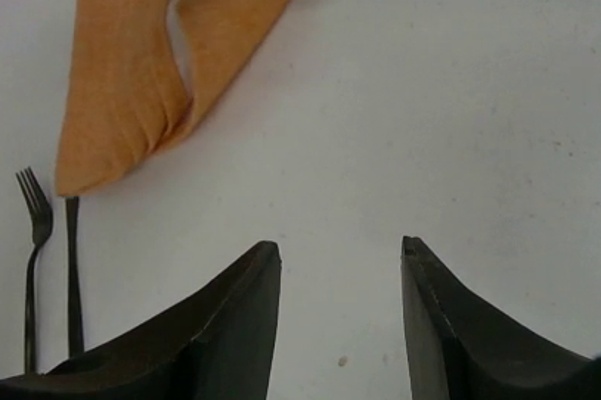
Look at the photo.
The sideways correction needed to align the end effector with the black fork is 246 millimetres left.
The camera sees the black fork at a depth of 457 millimetres.
